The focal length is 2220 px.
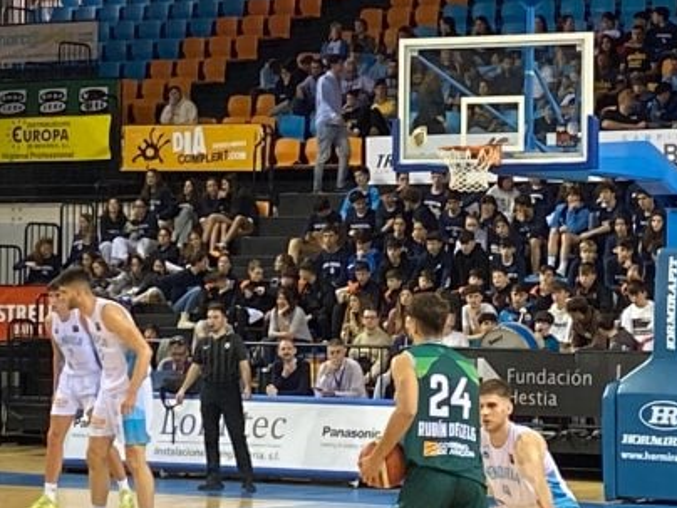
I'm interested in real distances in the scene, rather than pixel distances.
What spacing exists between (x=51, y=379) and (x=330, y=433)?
21.4 ft

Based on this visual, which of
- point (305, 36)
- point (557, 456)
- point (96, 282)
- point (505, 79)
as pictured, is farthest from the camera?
point (305, 36)

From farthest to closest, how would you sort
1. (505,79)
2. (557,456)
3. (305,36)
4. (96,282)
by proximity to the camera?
(305,36), (96,282), (557,456), (505,79)

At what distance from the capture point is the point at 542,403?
22258 millimetres

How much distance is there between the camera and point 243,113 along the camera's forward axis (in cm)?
3181

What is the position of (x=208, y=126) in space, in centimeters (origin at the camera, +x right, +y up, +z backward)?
(-177, 173, -3018)

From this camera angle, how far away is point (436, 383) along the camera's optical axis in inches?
401

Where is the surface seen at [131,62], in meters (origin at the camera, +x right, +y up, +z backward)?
(-3.17, 2.93, -33.95)

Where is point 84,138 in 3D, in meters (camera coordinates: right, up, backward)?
(-3.56, 1.62, -31.13)

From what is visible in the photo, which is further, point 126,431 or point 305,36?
point 305,36

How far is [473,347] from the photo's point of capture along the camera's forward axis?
22.5 meters

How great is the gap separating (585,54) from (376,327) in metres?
5.78

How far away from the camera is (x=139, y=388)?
1515cm

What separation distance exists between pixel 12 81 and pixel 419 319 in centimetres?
2301

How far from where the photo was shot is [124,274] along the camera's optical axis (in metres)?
27.6

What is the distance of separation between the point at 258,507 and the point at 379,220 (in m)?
7.68

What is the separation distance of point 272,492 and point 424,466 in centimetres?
1130

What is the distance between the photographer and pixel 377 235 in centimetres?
2630

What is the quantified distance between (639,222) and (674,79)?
2675mm

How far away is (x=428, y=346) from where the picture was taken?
1031 centimetres

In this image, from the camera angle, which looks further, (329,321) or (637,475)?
(329,321)

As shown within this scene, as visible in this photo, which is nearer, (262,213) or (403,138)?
(403,138)

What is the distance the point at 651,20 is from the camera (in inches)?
1112
